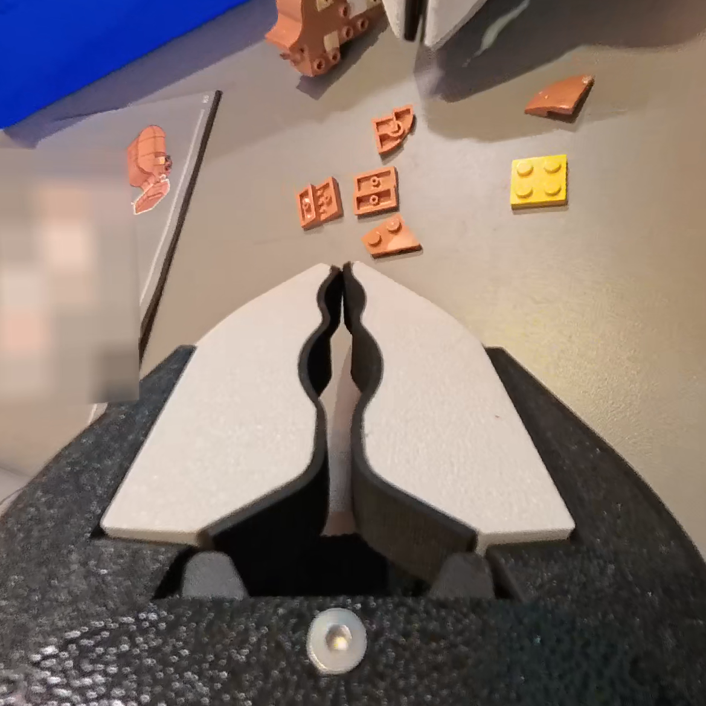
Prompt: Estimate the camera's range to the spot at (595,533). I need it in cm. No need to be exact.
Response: 7 centimetres.

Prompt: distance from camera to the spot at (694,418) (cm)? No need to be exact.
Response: 12 centimetres.

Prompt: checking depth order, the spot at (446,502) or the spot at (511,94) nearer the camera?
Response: The spot at (446,502).

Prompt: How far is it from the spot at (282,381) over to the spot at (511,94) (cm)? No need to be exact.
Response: 14 centimetres.

